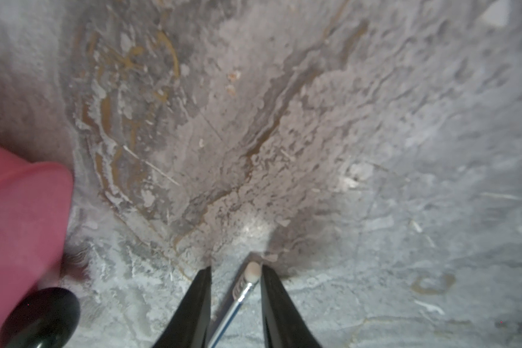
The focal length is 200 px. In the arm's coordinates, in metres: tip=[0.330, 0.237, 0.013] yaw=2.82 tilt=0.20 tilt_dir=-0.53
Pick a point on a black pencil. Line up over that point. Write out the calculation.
Black pencil: pixel (243, 288)
Spot straight below the gripper: (239, 276)
Gap right in the image ≈ 0.003 m
Gap up in the image ≈ -0.008 m
Image right, in the arm's axes = (cos(yaw), sin(yaw)) = (cos(2.82), sin(2.82)) = (-0.949, 0.316)
Image up, in the arm's axes = (-sin(yaw), cos(yaw)) = (-0.316, -0.949)
Move = gap right × image right + gap up × image up = 0.003 × (-0.949, 0.316) + (-0.008) × (-0.316, -0.949) = (0.000, 0.009) m
New position = tip + move = (0.330, 0.237) + (0.000, 0.009) = (0.330, 0.246) m
Distance to move = √(0.000² + 0.009²) = 0.009 m
Lined up to begin with (within 0.02 m)? 0.009 < 0.02, so yes
